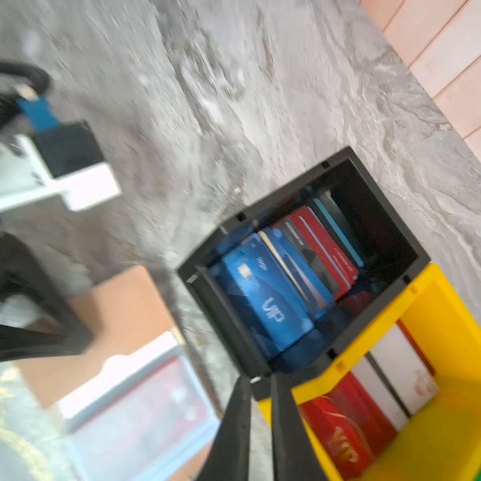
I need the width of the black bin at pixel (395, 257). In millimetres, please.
about 119 millimetres

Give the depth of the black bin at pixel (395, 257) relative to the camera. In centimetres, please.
about 25.3 centimetres

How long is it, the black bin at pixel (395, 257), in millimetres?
about 182 millimetres

